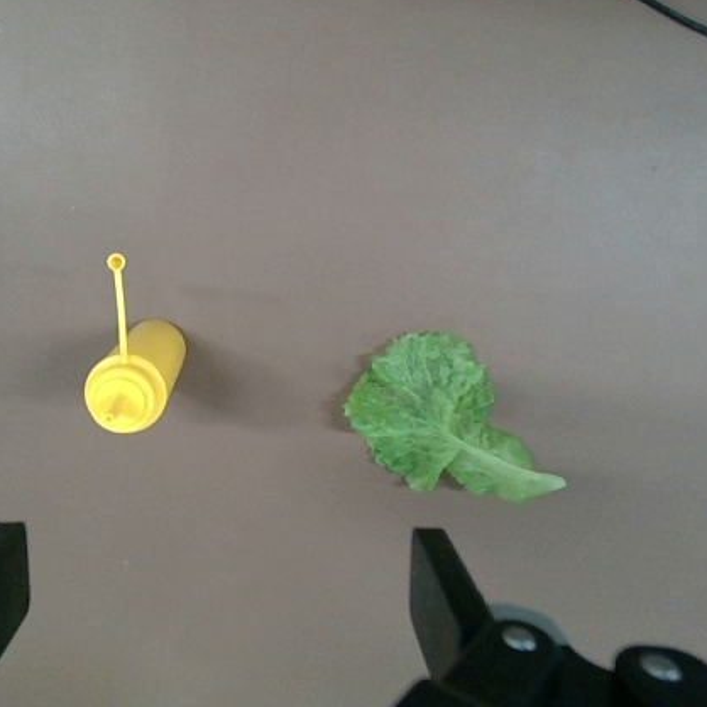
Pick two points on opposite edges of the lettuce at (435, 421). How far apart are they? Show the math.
Physical size ≈ 13.5 cm
Opposite edges: (386, 350), (485, 493)
Size in the image = √((485 - 386)² + (493 - 350)²) = 174 px
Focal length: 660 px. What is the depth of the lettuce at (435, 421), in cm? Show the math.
Depth = focal length · physical size / size in the image = 660 · 13.5 / 174 = 51.2 cm
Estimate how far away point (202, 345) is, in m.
0.517
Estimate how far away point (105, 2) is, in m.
0.483
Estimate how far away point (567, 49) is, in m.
0.487
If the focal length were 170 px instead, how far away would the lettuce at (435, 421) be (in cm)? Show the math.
Depth = focal length · physical size / size in the image = 170 · 13.5 / 174 = 13.2 cm
